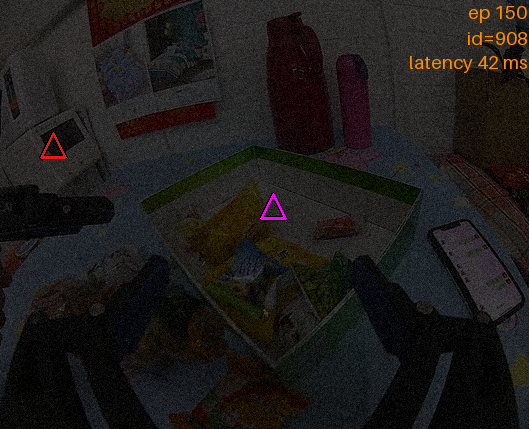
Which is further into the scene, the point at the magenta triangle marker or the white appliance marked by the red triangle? The white appliance marked by the red triangle.
